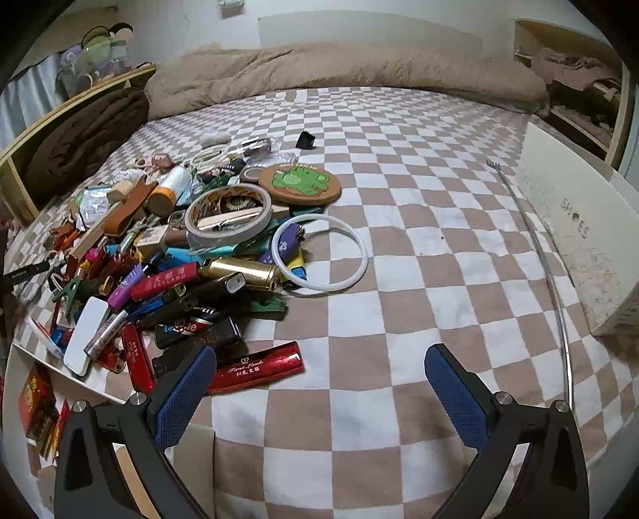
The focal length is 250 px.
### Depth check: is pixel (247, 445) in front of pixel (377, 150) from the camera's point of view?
yes

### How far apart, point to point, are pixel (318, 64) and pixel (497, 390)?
It's about 108.9cm.

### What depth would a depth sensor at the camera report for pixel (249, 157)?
It's 35.7cm away.

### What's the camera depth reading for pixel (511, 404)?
The depth is 5.6cm.

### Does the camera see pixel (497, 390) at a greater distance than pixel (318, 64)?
no

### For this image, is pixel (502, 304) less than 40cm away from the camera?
yes

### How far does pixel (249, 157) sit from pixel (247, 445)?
Estimated: 38.6cm.

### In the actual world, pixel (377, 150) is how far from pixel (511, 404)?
approx 39.6cm

